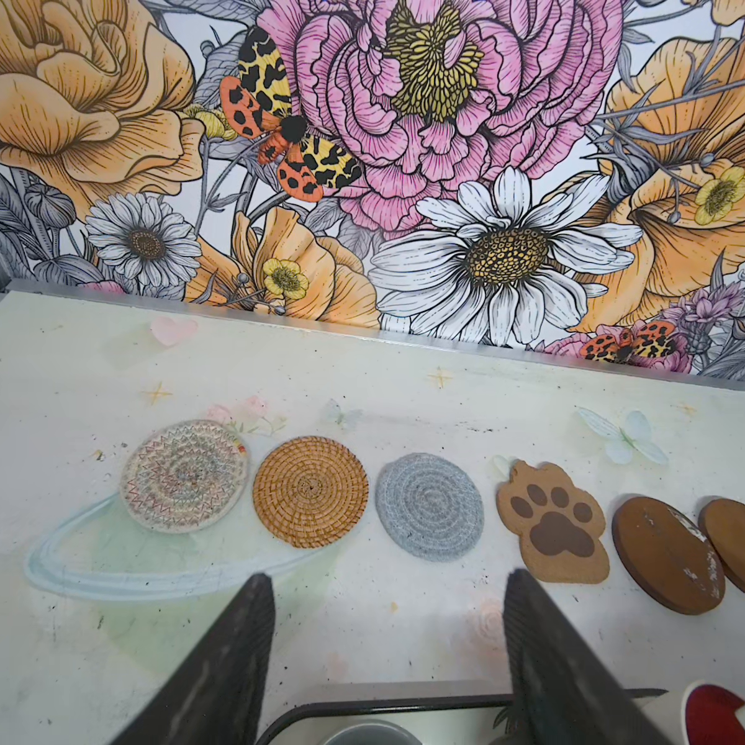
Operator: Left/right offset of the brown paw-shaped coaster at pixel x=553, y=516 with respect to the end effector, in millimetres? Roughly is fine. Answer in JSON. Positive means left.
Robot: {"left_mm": -171}
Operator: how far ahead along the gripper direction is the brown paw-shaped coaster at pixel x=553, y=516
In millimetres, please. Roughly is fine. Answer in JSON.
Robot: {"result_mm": 256}
